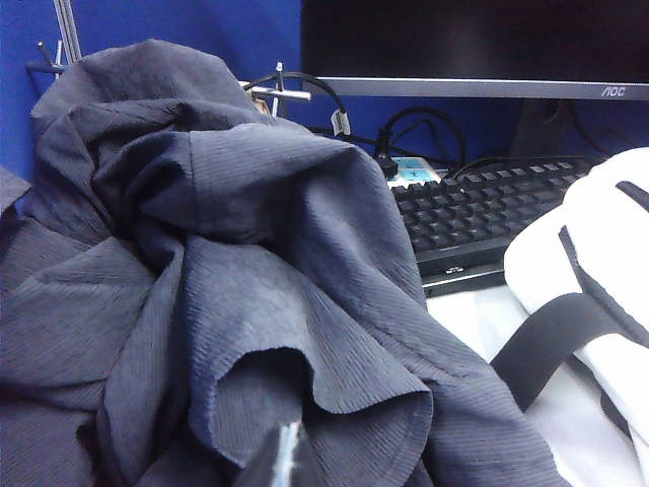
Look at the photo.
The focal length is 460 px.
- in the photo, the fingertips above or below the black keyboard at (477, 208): below
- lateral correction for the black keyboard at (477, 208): right
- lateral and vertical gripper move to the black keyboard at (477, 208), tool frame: right 13.9 cm / down 9.8 cm
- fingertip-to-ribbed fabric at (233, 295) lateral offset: left 3.1 cm
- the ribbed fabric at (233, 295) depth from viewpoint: 18.3 cm
